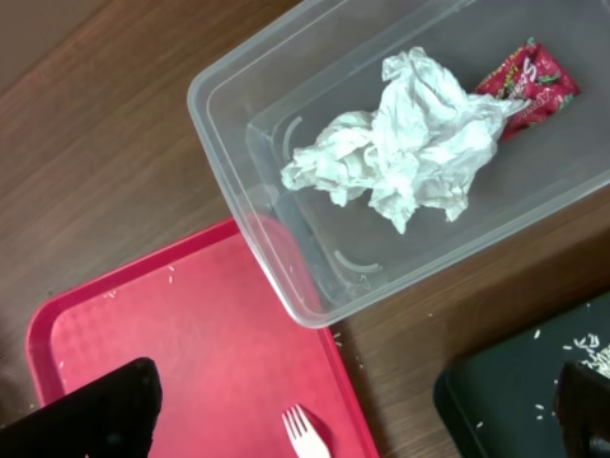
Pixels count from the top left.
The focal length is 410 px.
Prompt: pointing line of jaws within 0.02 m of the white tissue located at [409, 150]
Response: no

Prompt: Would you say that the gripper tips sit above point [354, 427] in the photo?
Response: Yes.

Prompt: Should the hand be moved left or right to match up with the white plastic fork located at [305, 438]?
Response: The white plastic fork located at [305, 438]? left.

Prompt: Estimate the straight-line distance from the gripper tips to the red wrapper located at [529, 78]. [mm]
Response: 289 mm, roughly.

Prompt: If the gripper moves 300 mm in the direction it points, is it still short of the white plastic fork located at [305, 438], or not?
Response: no

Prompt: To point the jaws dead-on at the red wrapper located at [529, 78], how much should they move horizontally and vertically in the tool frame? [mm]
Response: The alignment correction needed for the red wrapper located at [529, 78] in the gripper's own frame is 127 mm to the right and 45 mm up.

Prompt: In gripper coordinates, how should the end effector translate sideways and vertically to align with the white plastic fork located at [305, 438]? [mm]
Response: It's 45 mm to the left and 240 mm down.

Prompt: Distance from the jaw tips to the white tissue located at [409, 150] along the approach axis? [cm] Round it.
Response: Approximately 23 cm.

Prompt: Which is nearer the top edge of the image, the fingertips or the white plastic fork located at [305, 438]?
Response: The fingertips are nearer the top of the image than the white plastic fork located at [305, 438].

